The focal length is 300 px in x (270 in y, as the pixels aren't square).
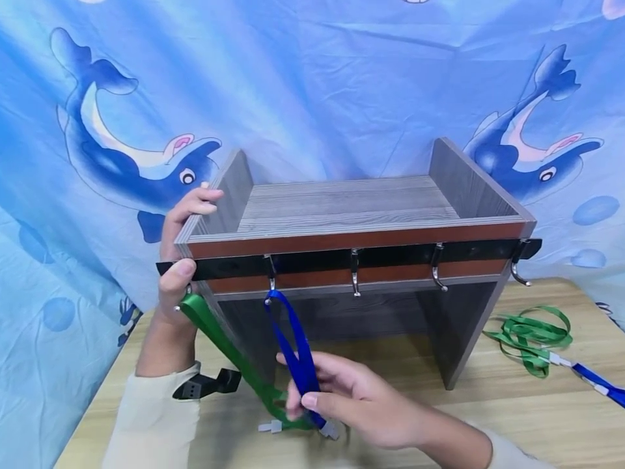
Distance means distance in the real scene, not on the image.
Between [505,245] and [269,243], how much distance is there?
24.3cm

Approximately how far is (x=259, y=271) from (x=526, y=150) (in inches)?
18.78

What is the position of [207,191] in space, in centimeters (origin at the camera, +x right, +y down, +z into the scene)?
(-10.7, -4.9, 32.4)

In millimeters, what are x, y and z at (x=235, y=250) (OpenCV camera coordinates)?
(-67, 16, 276)

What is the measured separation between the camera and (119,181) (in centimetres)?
50.1

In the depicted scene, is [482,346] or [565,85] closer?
[565,85]

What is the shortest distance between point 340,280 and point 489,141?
14.34 inches

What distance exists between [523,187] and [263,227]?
460 mm

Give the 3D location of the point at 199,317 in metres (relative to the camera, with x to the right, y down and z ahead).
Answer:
(-0.104, 0.085, 0.292)

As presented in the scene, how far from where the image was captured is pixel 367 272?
13.55 inches

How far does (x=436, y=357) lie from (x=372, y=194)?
360 mm

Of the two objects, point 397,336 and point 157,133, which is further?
point 397,336

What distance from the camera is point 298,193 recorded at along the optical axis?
19.41 inches

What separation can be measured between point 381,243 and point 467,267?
0.231 metres

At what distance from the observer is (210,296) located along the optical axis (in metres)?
0.317

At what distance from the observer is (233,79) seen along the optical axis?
0.417m

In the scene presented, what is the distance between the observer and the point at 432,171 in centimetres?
48.5

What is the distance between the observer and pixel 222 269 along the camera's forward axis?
0.957 ft

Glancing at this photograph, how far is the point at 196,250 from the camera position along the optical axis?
277mm

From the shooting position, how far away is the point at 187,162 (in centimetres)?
50.0
